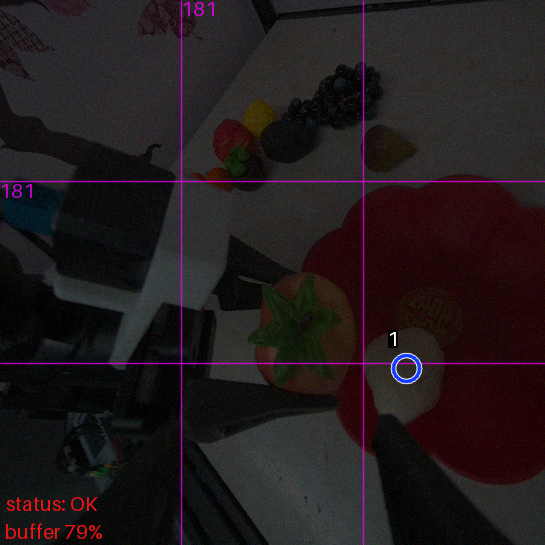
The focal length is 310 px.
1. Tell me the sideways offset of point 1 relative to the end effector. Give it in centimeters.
right 10.1 centimetres
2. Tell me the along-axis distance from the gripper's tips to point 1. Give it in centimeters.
about 12.2 centimetres
